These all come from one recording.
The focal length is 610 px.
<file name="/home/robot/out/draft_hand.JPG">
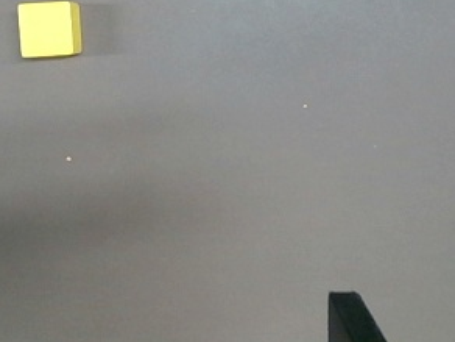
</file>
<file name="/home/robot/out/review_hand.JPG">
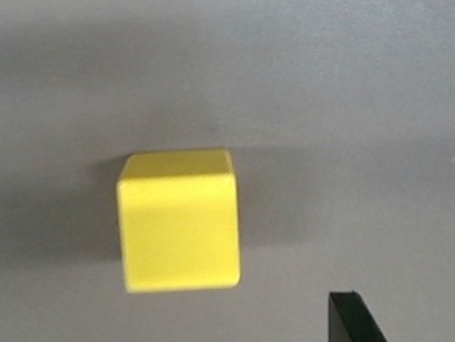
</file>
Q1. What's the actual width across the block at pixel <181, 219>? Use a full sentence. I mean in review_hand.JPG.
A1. To grasp the block at pixel <181, 219>, the gripper must open about 0.050 m.

